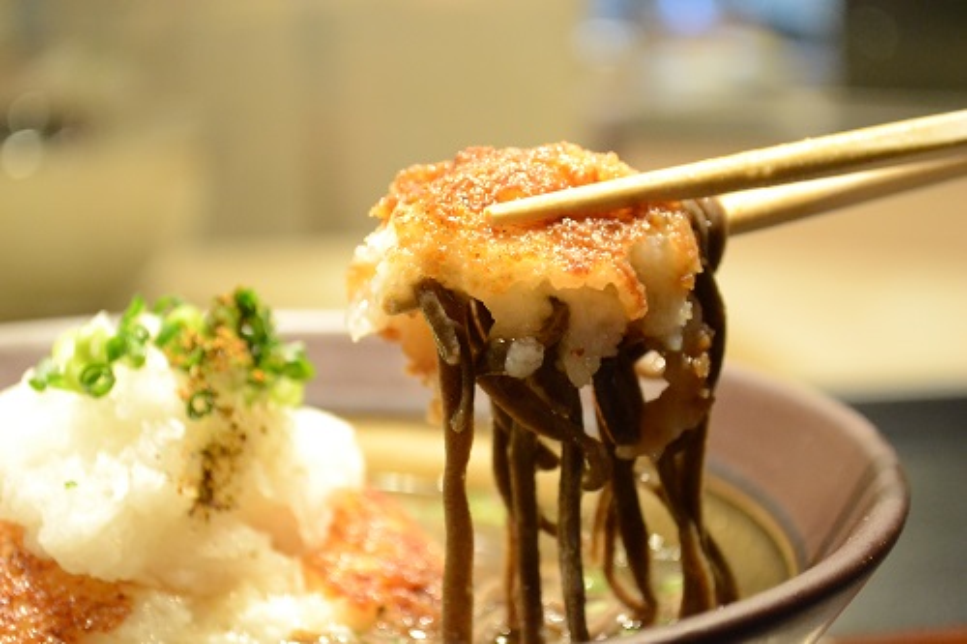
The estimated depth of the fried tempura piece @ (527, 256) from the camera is 10.4 inches.
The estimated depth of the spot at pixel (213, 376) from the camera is 12.4 inches.
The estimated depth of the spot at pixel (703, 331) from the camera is 11.1 inches.
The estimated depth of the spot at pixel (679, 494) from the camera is 11.7 inches.
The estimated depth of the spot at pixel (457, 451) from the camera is 10.8 inches.
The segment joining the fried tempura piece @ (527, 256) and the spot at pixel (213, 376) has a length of 3.0 inches.
